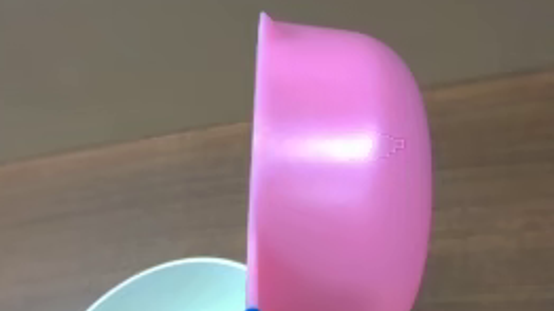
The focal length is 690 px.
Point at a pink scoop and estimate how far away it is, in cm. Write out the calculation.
Location: (339, 216)
Opposite edges: (250, 187), (429, 197)
Span in pixels = √((429 - 250)² + (197 - 187)²) = 179 px
Physical span ≈ 3.2 cm
Depth = focal length · physical span / span in pixels = 690 · 3.2 / 179 = 12.3 cm
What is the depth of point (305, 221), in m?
0.115
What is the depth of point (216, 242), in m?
0.572
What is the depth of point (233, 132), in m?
0.662
